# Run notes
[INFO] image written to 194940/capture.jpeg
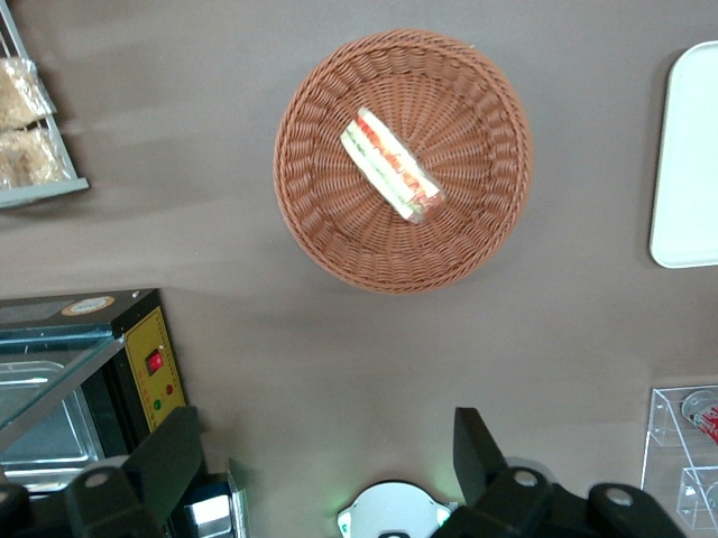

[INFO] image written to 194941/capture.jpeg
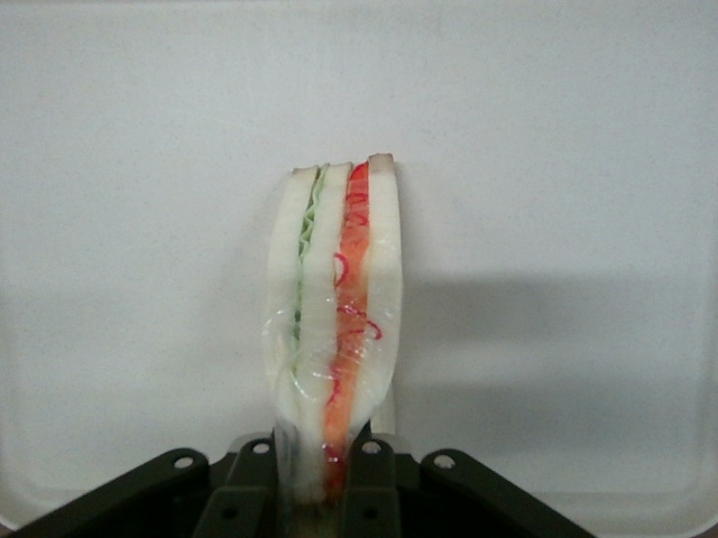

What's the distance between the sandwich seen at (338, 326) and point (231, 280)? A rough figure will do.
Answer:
approx. 9 cm
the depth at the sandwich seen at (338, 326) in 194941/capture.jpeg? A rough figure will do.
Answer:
approx. 13 cm
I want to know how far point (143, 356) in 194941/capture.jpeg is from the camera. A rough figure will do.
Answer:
approx. 22 cm
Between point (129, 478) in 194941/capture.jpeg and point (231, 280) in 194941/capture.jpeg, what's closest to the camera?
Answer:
point (129, 478) in 194941/capture.jpeg
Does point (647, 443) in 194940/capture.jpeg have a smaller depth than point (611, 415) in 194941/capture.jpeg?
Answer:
no
